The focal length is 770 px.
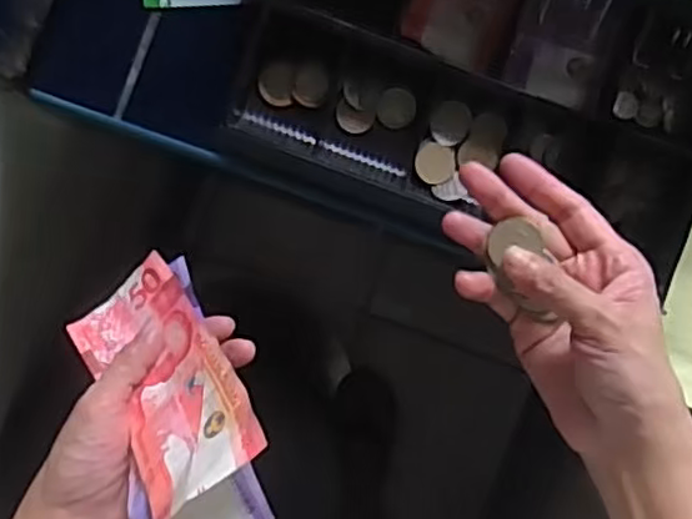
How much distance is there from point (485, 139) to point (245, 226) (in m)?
0.823

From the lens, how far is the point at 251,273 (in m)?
1.312

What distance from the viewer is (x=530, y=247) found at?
0.366 metres

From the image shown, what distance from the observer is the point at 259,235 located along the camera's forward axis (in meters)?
1.295

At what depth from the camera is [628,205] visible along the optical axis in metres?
0.527

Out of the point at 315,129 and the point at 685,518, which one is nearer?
the point at 685,518

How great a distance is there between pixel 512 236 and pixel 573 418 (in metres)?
0.091

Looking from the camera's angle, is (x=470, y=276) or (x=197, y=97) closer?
(x=470, y=276)

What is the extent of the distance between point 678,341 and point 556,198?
251mm

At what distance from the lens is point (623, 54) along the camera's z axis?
1.712ft

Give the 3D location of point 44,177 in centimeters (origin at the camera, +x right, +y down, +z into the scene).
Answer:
(-25.9, -7.0, 66.8)

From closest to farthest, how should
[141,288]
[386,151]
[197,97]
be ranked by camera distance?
[141,288] < [386,151] < [197,97]

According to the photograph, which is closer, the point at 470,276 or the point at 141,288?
the point at 470,276

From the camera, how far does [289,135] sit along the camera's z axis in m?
0.511

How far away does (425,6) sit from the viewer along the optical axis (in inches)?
20.58

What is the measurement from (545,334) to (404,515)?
100.1cm

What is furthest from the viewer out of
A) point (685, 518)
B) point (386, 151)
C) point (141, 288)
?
point (386, 151)

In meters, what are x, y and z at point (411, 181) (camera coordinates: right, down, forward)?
(0.043, -0.050, 0.499)

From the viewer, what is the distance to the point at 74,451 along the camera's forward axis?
36.3 cm

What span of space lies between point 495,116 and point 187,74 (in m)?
0.223

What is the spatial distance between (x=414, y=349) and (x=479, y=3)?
0.864m

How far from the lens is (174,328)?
39.8 centimetres

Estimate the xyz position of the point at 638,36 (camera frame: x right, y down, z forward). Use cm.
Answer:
(20.0, -15.1, 52.0)
